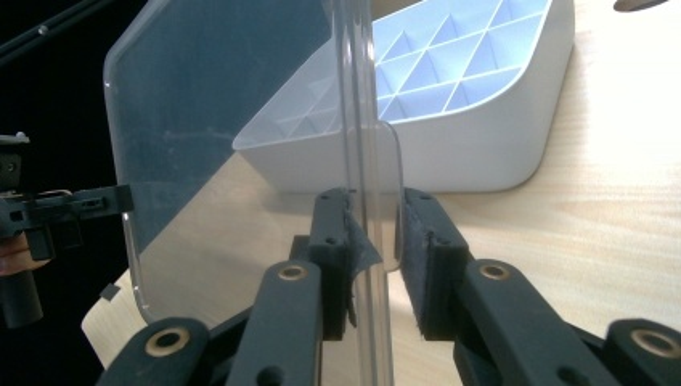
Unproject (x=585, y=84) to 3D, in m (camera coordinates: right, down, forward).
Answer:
(0.203, -0.089, 0.286)

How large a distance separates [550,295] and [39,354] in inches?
51.34

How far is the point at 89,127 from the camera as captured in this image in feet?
3.401

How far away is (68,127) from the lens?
1007mm

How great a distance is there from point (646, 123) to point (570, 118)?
46 mm

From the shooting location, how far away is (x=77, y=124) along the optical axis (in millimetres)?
1019

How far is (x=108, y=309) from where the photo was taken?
17.16 inches

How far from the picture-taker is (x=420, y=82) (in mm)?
369

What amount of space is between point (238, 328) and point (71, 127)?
4.053 ft

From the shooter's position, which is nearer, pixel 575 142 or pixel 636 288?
pixel 636 288

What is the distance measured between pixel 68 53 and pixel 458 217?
3.880ft

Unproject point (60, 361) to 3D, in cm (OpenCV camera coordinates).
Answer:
(-81.1, 48.8, 100.6)

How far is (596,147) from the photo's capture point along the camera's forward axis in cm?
23.8

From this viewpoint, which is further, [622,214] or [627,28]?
[627,28]

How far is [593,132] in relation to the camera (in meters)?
0.248

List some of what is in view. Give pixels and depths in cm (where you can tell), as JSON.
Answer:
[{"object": "tray", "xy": [482, 151], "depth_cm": 23.0}, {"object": "lid", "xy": [217, 97]}]

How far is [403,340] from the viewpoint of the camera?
0.213 meters

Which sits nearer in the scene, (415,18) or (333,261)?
(333,261)
